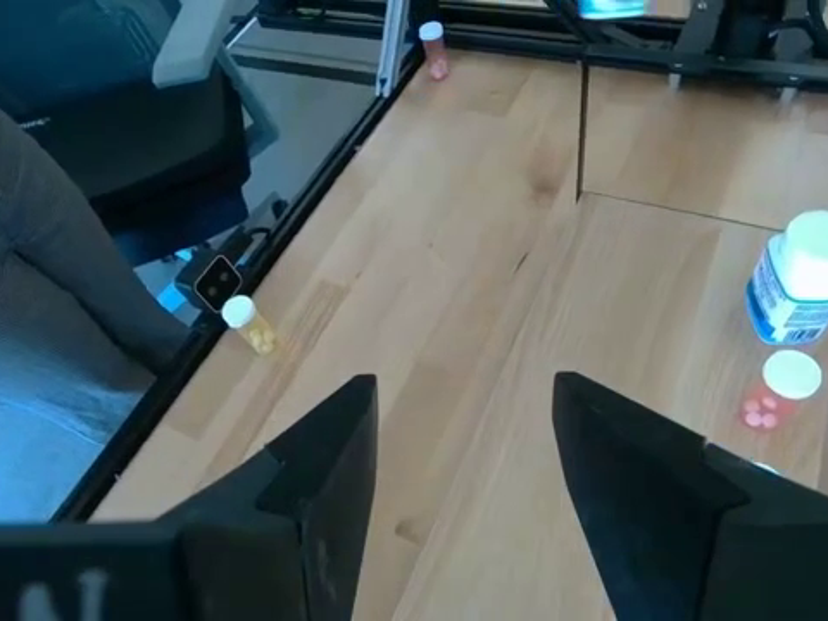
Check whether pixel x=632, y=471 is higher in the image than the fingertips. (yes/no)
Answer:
no
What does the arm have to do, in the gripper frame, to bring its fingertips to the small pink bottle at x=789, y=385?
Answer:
18.8 centimetres to the right, 8.8 centimetres down, 16.7 centimetres forward
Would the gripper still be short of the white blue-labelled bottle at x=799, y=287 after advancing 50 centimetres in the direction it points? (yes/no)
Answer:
no
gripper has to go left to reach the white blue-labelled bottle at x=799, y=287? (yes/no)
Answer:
no
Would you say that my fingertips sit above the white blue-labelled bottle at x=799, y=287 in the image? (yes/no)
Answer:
no
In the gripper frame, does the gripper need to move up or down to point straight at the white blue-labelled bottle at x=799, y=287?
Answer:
down
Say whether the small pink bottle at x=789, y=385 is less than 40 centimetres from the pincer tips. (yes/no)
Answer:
yes
